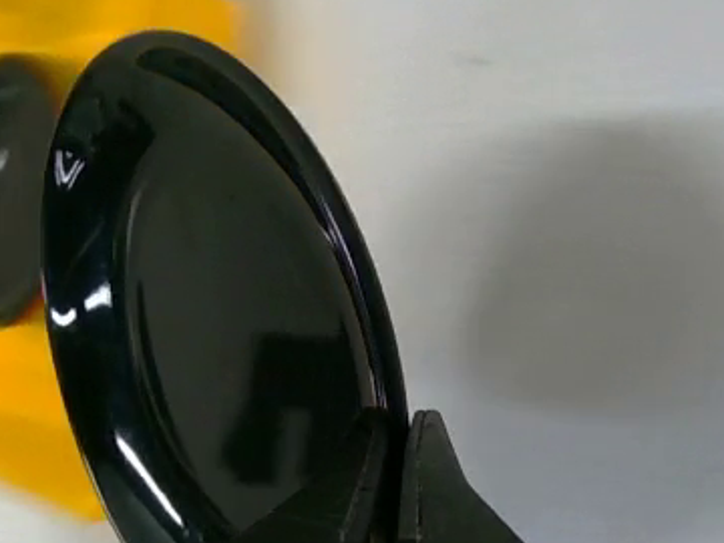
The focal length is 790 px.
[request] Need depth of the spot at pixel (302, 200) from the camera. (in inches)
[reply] 6.0 inches.
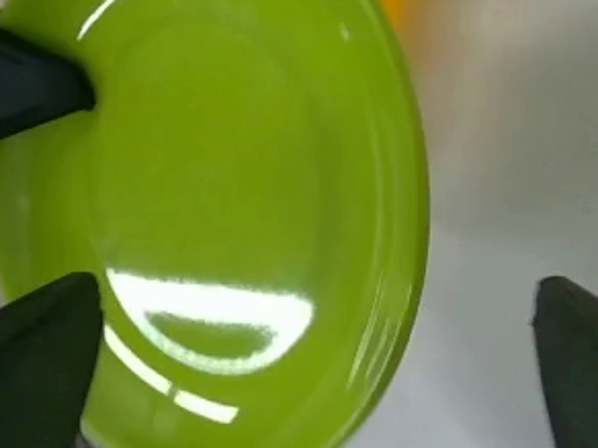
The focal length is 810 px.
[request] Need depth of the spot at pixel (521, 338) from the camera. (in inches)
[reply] 10.4 inches.
